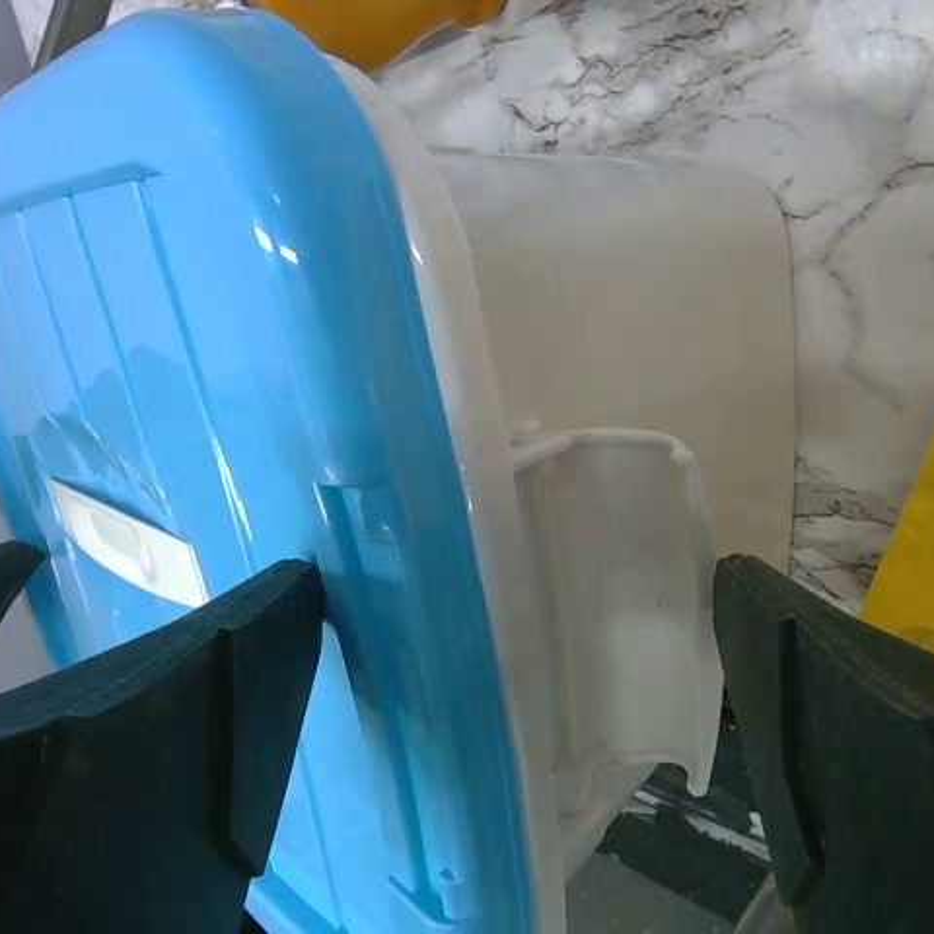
the lid near x=170, y=292 left or right of hand - left
camera-to-lid near x=170, y=292 distance - 140 mm
